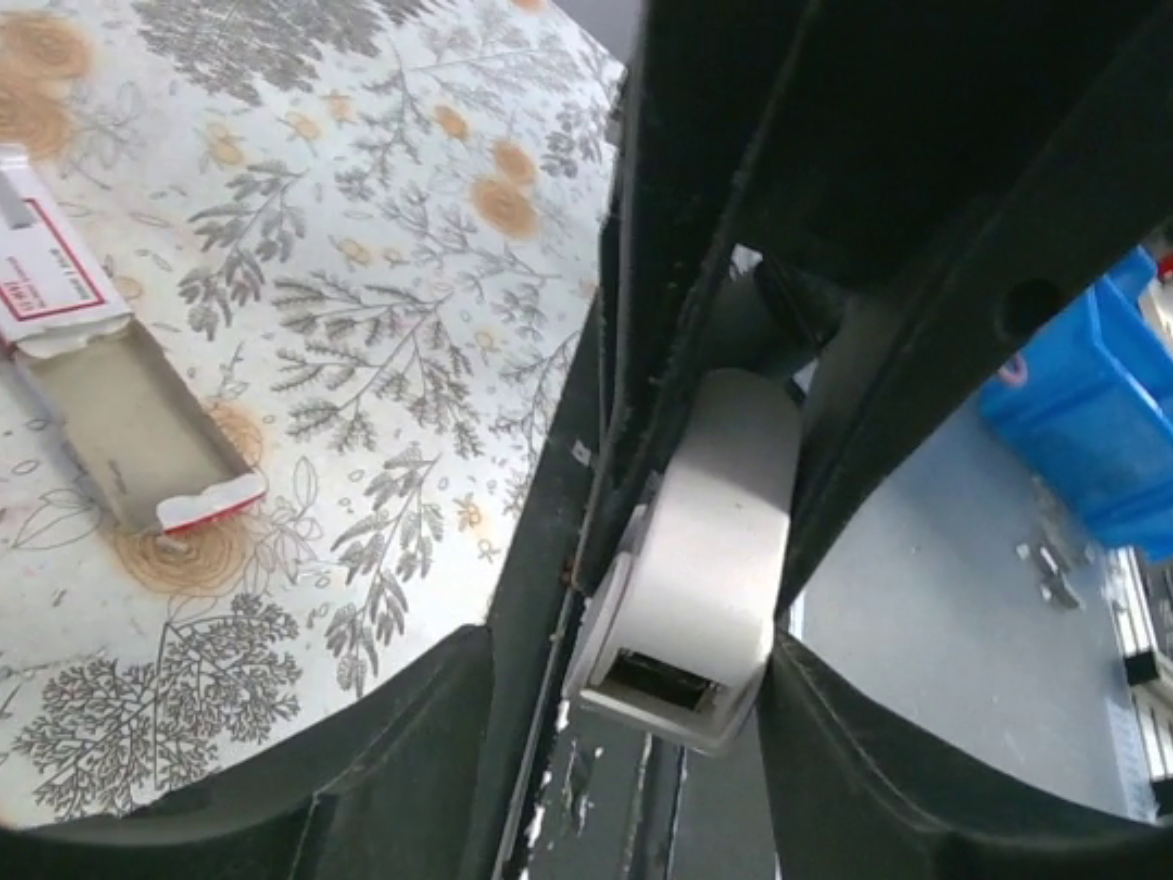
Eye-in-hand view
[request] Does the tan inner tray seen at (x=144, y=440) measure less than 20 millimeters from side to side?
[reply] Nope
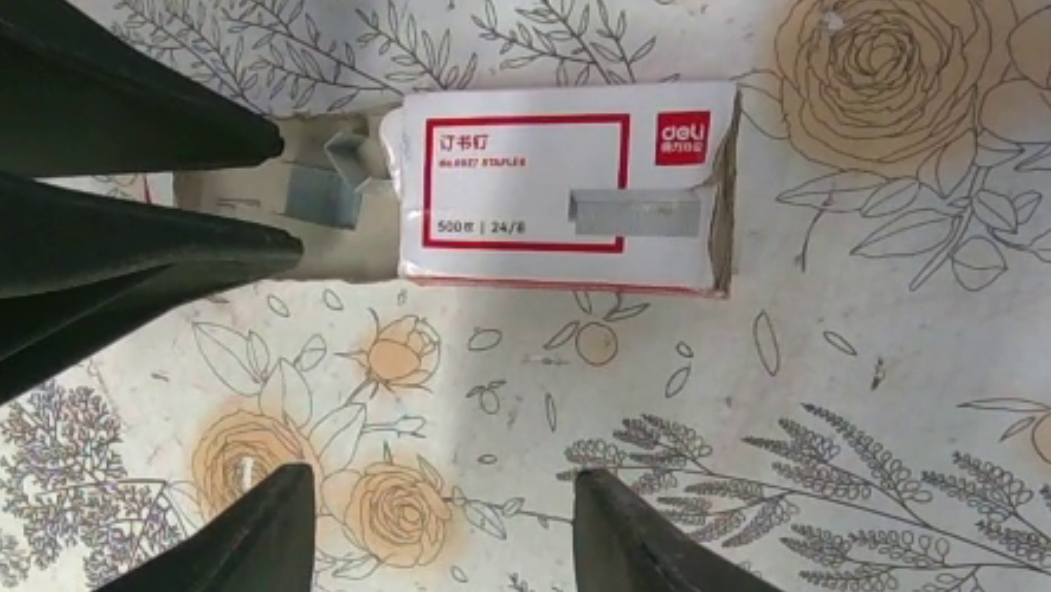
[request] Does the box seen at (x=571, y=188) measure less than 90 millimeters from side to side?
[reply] Yep
